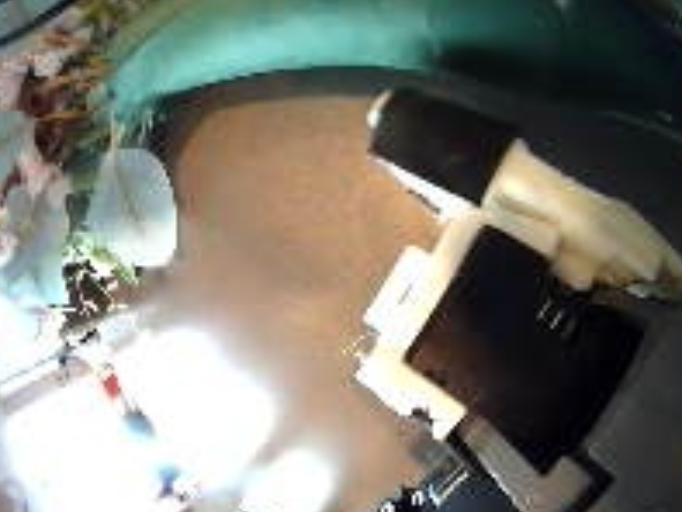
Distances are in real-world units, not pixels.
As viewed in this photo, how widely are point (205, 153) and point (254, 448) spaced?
0.19 m

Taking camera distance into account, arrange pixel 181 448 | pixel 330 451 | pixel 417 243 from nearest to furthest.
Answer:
pixel 417 243 < pixel 330 451 < pixel 181 448

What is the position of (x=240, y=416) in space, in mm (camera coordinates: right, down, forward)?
(-69, 108, 149)

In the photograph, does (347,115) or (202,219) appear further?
(202,219)

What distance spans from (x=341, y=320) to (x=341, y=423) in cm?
5.4

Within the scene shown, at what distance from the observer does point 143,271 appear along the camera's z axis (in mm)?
182

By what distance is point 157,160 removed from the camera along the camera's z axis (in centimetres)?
13.0

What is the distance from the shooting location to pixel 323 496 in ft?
0.41

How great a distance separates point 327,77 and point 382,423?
132mm

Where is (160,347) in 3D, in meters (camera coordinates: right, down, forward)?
(-0.165, 0.079, 0.196)

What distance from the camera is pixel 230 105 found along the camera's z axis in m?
0.10

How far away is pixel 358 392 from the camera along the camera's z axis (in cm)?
9.6

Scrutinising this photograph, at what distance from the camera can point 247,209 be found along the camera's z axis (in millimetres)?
109

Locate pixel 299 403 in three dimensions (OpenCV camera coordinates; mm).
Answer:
(-21, 73, 116)

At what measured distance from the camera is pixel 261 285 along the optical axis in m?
0.11

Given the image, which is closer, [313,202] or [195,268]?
[313,202]

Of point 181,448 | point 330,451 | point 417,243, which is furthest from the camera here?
point 181,448

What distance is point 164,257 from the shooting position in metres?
0.14

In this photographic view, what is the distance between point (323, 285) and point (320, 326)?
18 millimetres

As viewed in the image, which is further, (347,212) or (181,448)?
(181,448)

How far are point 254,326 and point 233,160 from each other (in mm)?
78

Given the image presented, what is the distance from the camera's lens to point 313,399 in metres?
0.11

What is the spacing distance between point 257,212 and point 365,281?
54 mm
